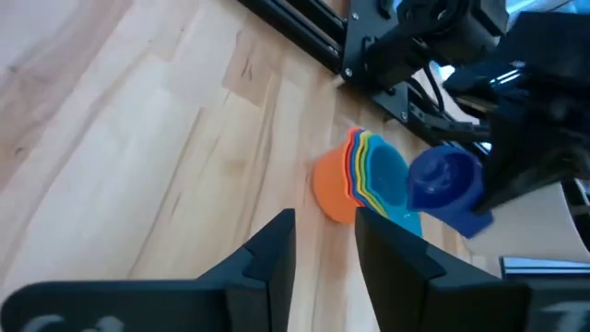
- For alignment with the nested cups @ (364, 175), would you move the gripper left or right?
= right
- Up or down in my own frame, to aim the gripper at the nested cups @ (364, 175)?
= down
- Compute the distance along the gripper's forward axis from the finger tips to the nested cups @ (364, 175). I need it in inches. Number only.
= 5.5
